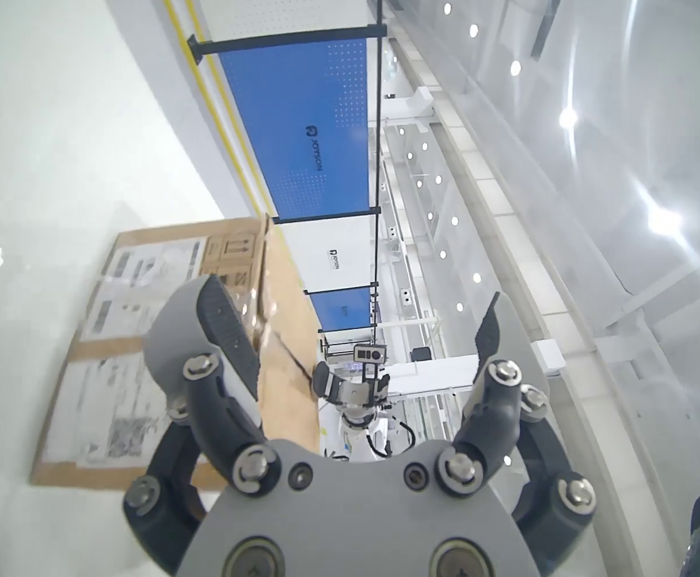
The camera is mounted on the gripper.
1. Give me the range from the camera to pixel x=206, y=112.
It's 171.5 cm away.
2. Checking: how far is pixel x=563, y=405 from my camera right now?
Estimated at 562.0 cm.
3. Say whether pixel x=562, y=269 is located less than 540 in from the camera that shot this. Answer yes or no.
Yes.
